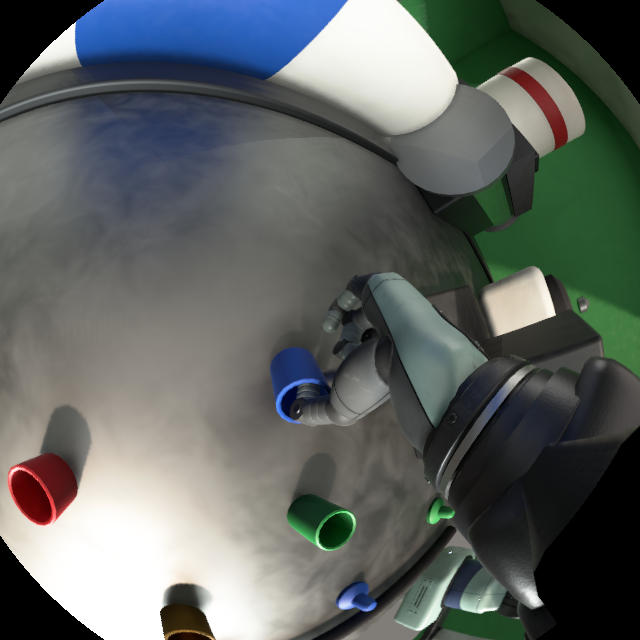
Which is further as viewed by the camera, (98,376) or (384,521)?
(384,521)

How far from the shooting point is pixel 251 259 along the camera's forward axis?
21.5cm

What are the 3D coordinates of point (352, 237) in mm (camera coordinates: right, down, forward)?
(48, -121, 325)

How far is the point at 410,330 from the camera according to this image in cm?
8.8

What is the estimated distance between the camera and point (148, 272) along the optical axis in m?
0.152

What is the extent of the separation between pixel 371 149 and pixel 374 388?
2.296 feet

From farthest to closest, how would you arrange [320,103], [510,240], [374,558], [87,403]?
[510,240], [320,103], [374,558], [87,403]

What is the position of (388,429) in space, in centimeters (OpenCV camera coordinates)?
(8.2, 13.1, 24.9)

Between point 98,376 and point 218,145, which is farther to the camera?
point 218,145

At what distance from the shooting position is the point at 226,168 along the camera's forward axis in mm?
230

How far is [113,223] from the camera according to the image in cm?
13.7

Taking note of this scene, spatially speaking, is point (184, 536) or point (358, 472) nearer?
point (184, 536)

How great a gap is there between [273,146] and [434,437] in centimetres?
41.1

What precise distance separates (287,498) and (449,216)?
0.904 meters

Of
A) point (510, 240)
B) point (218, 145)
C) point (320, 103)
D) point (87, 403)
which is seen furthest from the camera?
point (510, 240)

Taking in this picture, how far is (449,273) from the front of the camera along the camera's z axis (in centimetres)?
55.1

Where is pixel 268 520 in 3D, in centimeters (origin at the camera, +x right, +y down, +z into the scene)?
(-4.3, 16.8, 14.1)

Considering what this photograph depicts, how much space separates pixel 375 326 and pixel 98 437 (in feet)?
0.656

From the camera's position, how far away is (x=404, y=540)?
20.4cm

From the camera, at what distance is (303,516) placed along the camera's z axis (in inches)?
5.40

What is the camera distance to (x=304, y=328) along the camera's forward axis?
8.90 inches

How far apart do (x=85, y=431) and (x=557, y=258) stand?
101.01 inches

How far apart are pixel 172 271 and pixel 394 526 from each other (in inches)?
14.94
